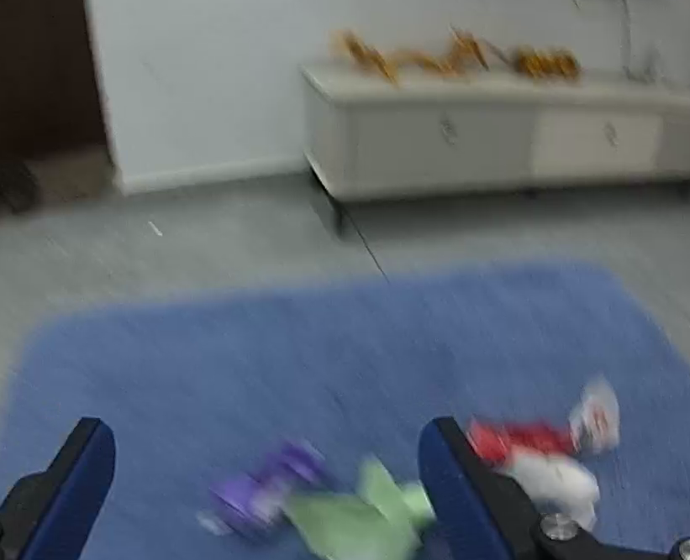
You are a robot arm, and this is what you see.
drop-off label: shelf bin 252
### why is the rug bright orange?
It isn't, the rug is blue.

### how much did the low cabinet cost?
Can't tell the cabinet's price from a photo.

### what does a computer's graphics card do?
It renders images and video for output to a display.

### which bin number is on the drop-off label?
Bin 252

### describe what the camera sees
A blurry view of a room with crumpled colourful items on a rug, gripper fingers in front, and a low pale cabinet by the wall.

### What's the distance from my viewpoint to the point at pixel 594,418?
I'd estimate 31.8 cm.

